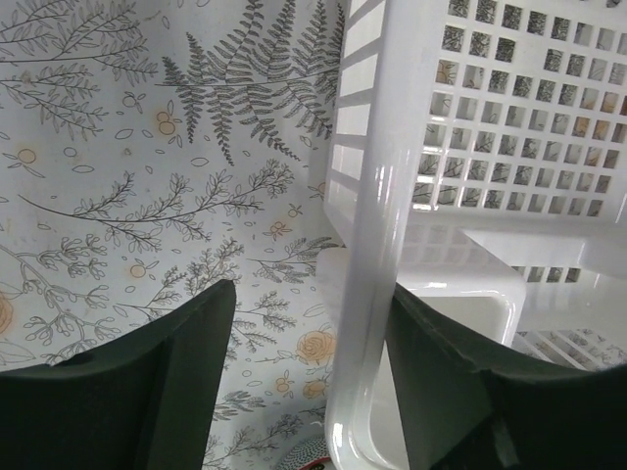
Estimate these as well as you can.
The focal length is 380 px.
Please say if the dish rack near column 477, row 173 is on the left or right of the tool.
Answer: Right, that's it.
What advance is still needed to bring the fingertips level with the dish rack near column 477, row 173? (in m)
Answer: Around 0.130 m to go.
